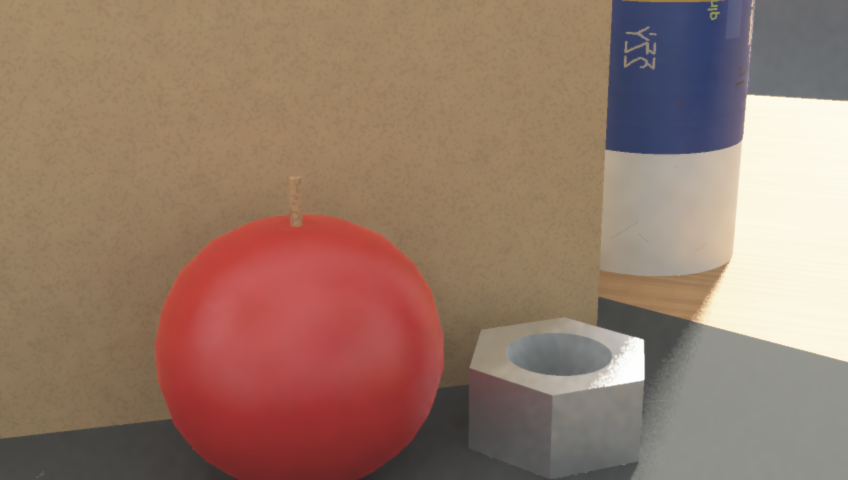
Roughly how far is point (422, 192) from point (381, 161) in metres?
0.013

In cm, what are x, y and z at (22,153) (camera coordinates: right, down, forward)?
(-8.7, -1.9, 26.6)

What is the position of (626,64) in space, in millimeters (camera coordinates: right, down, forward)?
(62, -53, 371)

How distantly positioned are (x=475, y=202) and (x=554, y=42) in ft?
0.140

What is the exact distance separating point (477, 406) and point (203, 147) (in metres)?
0.085

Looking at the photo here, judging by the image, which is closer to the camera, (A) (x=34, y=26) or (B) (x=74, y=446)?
(A) (x=34, y=26)

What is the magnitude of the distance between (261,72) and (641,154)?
147 millimetres

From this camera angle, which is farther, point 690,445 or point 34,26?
point 690,445

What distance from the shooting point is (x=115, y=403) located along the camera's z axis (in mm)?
290

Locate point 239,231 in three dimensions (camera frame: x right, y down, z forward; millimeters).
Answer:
(-39, -2, 255)

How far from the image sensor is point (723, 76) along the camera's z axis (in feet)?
1.229

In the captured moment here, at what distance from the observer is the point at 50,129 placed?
26.6cm

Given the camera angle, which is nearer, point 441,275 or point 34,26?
point 34,26

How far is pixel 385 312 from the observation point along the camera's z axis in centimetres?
24.1

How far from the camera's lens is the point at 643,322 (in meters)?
0.351

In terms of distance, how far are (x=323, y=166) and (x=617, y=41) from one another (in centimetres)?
12.7

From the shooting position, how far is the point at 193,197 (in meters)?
0.279

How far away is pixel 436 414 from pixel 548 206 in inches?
2.29

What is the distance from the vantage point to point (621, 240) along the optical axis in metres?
0.389

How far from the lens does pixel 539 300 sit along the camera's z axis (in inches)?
12.21

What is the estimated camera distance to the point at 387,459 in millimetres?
253
